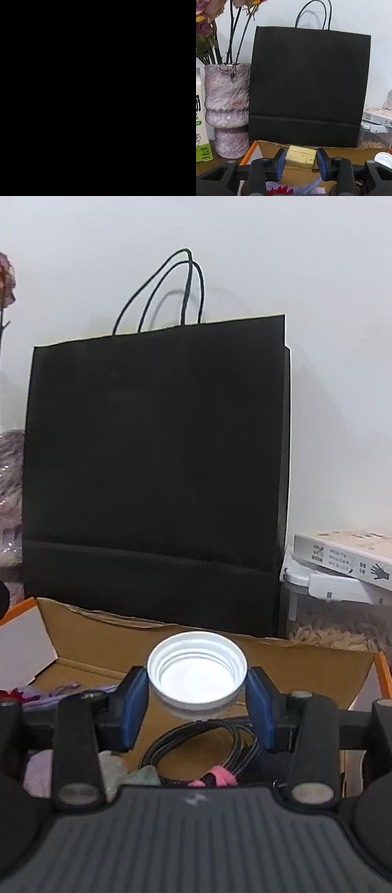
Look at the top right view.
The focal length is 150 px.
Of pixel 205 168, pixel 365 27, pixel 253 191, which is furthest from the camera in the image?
pixel 365 27

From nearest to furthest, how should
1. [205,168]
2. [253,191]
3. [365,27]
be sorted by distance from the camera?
1. [253,191]
2. [205,168]
3. [365,27]

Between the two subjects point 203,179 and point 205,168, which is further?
point 205,168

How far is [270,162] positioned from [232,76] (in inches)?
9.78

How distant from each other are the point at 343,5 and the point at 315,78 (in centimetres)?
26.2

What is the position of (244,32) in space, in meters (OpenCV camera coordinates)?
(-0.139, -0.184, 0.386)

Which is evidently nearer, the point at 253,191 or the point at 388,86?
the point at 253,191

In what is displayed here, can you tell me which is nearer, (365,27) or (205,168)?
(205,168)

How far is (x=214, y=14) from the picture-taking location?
223 millimetres

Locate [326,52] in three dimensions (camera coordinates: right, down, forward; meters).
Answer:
(0.065, -0.095, 0.301)

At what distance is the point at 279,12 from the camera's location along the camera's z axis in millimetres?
389

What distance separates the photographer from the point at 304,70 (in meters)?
0.312

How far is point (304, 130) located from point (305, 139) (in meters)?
0.022

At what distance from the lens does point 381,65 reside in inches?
15.79

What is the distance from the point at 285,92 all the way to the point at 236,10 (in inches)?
12.24

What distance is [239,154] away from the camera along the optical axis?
1.187ft

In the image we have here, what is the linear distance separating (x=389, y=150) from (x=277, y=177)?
32.9 cm

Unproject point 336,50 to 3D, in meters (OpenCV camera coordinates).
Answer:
(0.085, -0.099, 0.297)

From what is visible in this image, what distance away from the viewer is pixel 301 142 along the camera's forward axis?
334 mm

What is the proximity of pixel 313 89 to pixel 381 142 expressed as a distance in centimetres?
22.2

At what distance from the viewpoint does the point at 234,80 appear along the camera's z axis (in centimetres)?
31.6

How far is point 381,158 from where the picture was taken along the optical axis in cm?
17.2

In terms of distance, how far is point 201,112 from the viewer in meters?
0.311
